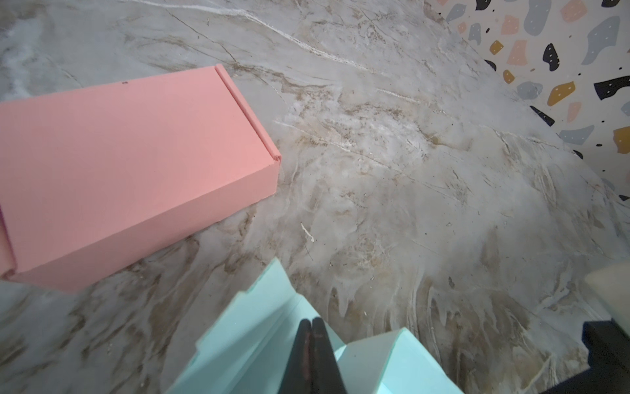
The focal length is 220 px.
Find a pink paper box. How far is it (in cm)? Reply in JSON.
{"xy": [132, 162], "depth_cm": 13.6}
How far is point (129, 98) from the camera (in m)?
0.152
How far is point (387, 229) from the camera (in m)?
0.215
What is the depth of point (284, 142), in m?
0.224
